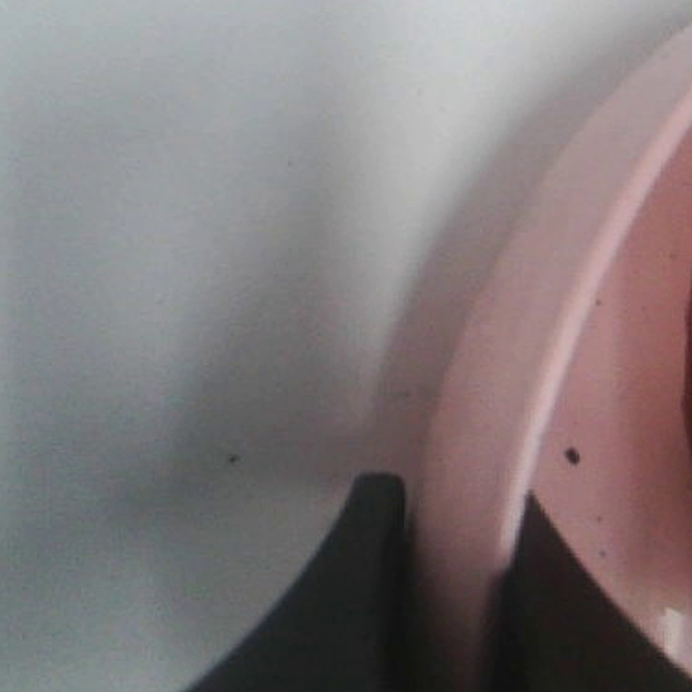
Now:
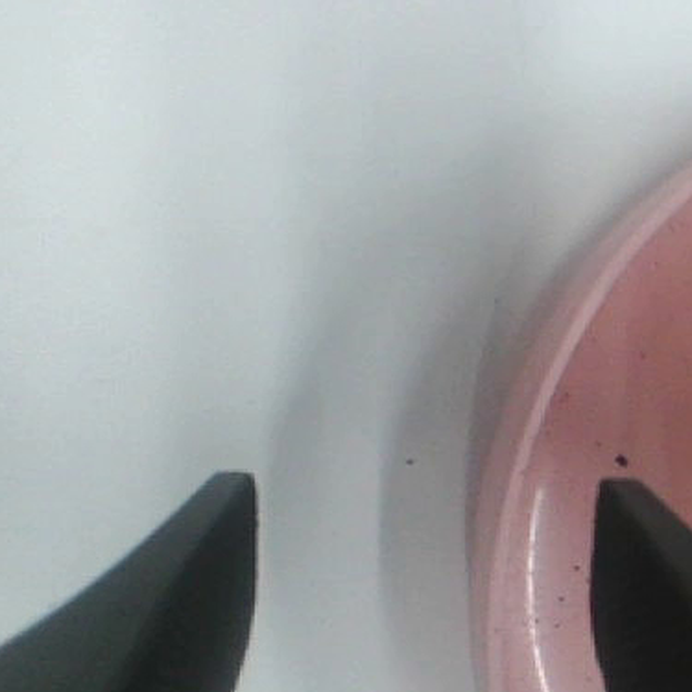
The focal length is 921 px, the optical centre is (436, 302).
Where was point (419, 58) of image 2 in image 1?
out of view
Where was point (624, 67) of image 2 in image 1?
out of view
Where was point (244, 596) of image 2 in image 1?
on the gripper
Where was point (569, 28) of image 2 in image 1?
out of view
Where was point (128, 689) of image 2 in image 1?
on the gripper
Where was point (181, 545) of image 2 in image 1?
on the gripper
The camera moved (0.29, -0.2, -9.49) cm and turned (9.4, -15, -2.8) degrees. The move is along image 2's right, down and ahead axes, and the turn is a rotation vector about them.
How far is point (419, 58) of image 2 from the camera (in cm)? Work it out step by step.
Match in image 1: out of view, so can't triangulate
Estimated depth ≈ 19.9 cm
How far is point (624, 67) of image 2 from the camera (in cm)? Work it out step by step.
Match in image 1: out of view, so can't triangulate
Estimated depth ≈ 21.3 cm
